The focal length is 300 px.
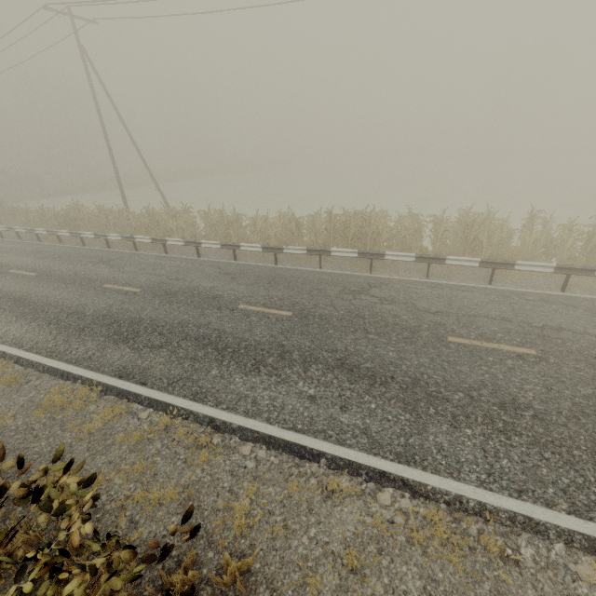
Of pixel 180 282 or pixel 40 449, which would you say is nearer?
pixel 40 449

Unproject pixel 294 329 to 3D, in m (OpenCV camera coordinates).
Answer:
(-0.09, 0.83, 7.93)

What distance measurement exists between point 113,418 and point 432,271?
10688 millimetres

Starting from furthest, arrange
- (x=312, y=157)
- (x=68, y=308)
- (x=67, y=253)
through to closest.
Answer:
(x=312, y=157) > (x=67, y=253) > (x=68, y=308)

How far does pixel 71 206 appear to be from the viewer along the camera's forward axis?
67.3 ft

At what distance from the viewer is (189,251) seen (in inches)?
596

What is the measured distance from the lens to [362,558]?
3783 mm

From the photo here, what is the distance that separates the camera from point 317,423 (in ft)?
17.7

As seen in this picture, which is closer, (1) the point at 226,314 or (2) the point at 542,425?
(2) the point at 542,425

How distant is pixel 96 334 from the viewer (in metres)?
8.31

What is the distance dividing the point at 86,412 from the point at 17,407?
5.39ft

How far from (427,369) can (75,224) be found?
22.1 meters

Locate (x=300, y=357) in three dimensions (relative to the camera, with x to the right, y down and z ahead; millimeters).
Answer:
(54, 1377, 6938)

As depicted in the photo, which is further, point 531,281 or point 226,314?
point 531,281

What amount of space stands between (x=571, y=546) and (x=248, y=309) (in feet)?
25.3

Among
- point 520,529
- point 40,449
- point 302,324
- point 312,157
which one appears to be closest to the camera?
point 520,529

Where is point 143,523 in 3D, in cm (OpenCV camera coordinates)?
(-220, 323, 426)

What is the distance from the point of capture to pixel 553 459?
14.9 ft

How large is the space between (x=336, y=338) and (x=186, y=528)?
17.4 feet

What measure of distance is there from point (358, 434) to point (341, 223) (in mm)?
9441
